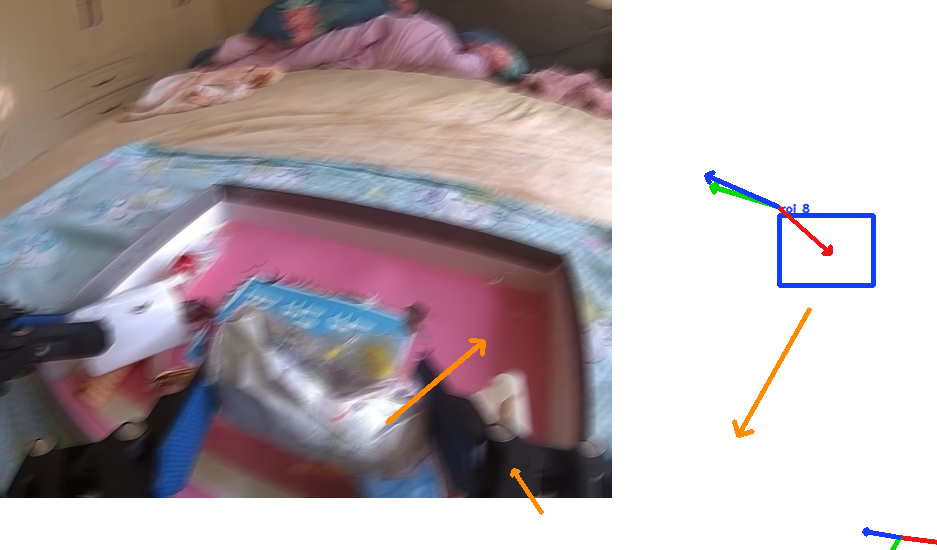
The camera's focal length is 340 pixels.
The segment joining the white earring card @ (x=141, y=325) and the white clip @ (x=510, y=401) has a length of nineteen centimetres.
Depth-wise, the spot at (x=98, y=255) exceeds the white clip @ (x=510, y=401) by eighteen centimetres.
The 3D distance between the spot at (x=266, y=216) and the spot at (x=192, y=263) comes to eight centimetres.
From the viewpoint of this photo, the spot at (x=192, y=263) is twenty-three centimetres away.
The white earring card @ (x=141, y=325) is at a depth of sixteen centimetres.
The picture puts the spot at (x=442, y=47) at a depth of one hundred seven centimetres.
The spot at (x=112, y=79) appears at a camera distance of one hundred seventy-six centimetres.
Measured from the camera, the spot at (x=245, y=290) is twenty-three centimetres away.
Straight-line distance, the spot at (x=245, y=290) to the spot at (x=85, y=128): one hundred twenty-one centimetres.
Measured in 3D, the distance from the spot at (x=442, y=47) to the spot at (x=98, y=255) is one hundred thirty-five centimetres.
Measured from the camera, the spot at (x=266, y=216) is twenty-nine centimetres away.
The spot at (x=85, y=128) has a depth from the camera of one hundred centimetres.
